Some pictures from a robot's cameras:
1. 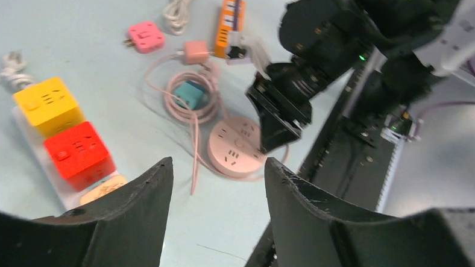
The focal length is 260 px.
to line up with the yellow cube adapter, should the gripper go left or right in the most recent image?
Left
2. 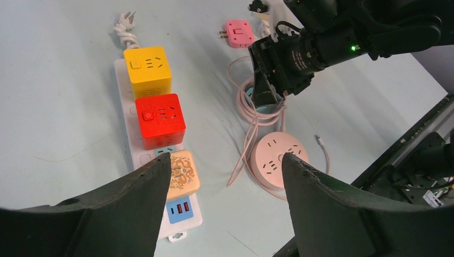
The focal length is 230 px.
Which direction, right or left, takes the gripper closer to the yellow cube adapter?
Left
